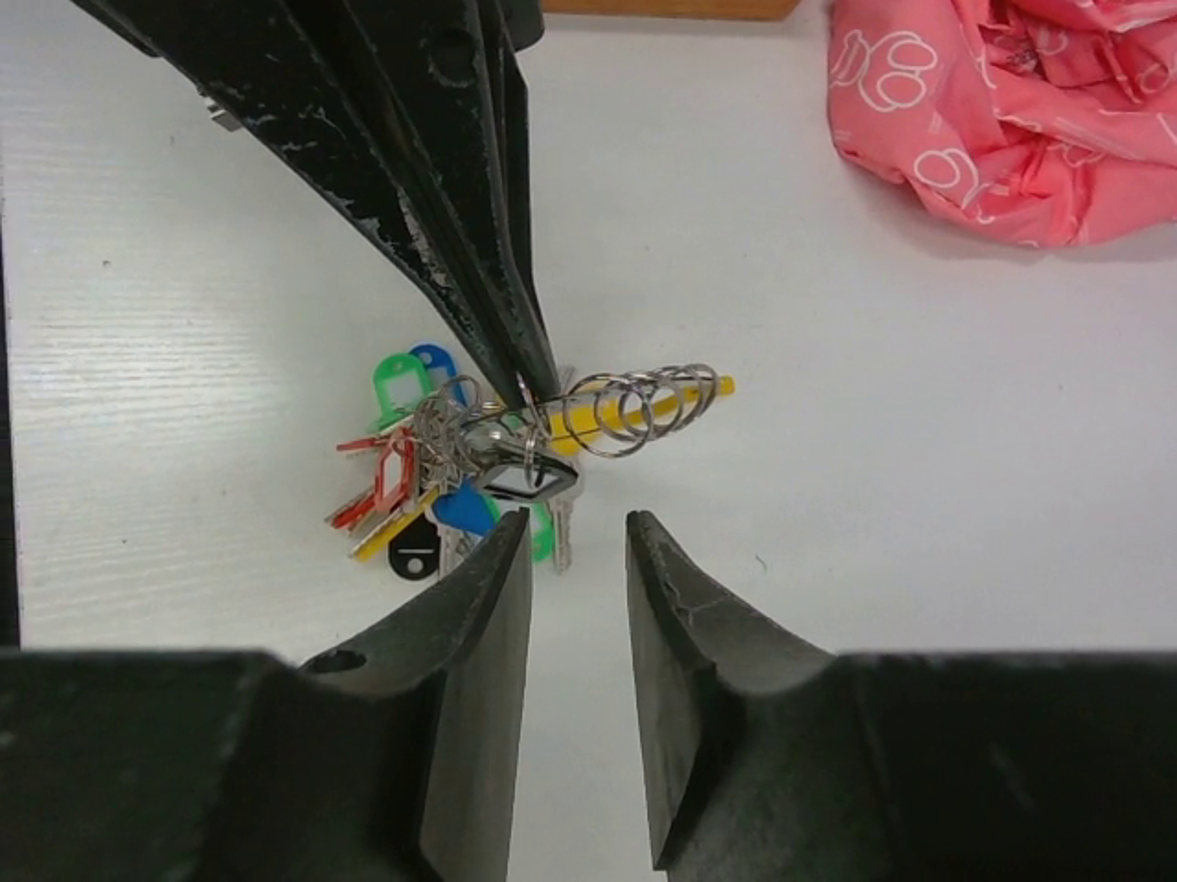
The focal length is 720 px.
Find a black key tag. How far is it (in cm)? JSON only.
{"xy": [414, 552], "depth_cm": 29.7}
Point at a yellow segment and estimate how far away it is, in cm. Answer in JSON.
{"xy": [582, 414], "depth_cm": 17.1}
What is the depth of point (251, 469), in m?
0.283
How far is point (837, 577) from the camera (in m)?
0.368
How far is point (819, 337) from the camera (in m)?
0.387
